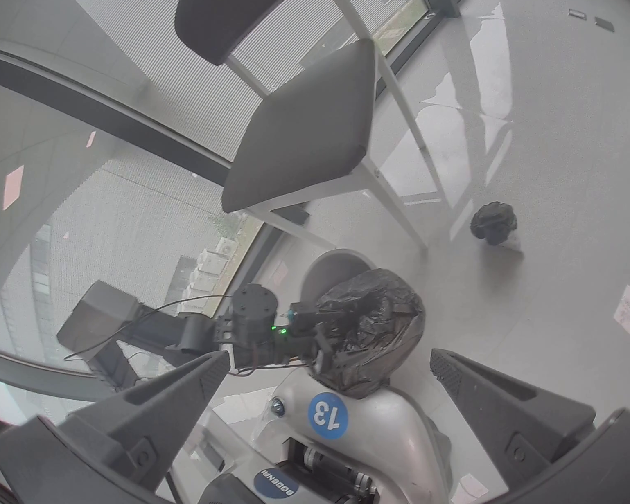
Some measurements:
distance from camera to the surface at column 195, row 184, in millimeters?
Close to 772 mm.
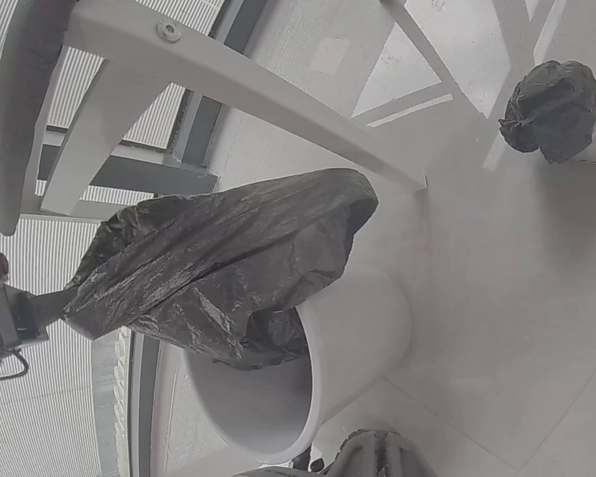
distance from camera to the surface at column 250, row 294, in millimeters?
Close to 254 mm.
